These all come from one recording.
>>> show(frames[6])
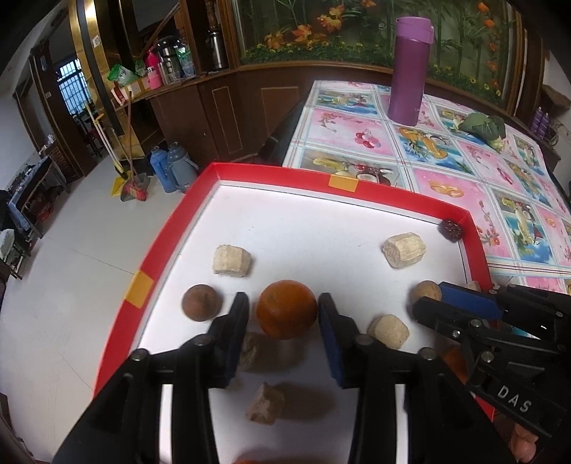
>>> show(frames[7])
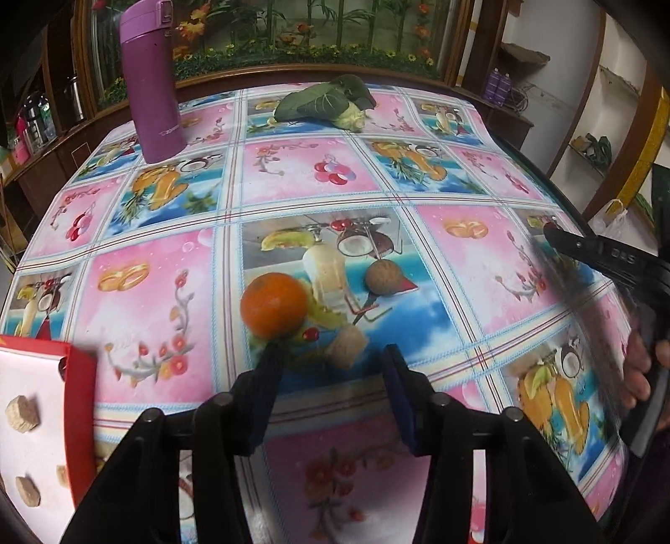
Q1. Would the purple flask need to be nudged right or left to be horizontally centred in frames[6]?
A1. left

